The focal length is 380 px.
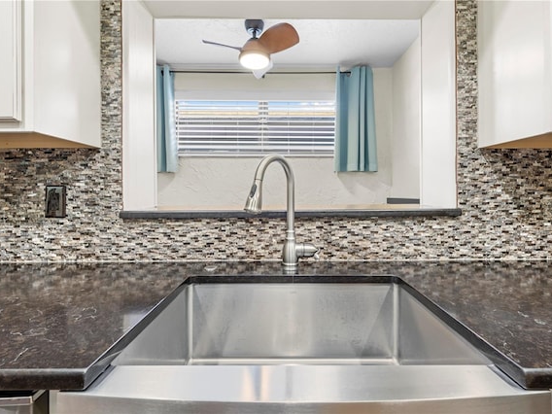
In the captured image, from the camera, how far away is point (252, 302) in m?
1.05

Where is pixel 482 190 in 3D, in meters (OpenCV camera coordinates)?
(0.68, -0.05, 1.23)

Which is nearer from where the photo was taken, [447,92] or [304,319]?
[304,319]

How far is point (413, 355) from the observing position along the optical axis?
0.88m

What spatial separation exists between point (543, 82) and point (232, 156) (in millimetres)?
3203

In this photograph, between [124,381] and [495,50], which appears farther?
[495,50]

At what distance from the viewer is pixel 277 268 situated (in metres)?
1.13

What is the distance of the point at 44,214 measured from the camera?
1.25 m

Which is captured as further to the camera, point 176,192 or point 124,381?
point 176,192

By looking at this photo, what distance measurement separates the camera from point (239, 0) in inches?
50.3

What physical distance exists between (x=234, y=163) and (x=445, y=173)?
2.83m

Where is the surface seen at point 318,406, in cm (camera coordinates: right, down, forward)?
(5, 24, 46)

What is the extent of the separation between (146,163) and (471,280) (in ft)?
3.65

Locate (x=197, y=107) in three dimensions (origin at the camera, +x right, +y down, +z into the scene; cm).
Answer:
(-81, -103, 394)

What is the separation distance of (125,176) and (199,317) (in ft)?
1.76

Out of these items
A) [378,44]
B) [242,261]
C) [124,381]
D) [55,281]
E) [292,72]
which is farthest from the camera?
[292,72]

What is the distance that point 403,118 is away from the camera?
11.7 feet

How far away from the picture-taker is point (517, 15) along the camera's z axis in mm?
1005

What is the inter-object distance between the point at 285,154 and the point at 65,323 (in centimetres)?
335

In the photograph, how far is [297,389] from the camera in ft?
1.58

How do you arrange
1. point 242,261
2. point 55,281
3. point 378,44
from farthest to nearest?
point 378,44, point 242,261, point 55,281

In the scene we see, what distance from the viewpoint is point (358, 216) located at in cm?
124

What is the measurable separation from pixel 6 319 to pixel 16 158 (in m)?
0.72
